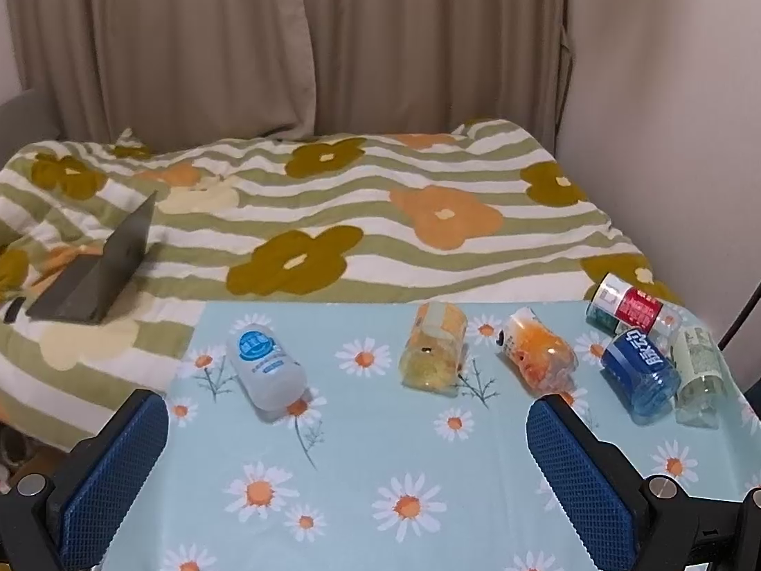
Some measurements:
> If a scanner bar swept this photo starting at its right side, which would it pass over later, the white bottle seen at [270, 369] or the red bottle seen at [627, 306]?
the white bottle
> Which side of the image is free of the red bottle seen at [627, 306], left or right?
left
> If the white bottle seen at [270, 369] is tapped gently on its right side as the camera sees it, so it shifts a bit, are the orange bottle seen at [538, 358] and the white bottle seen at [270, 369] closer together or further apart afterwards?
further apart
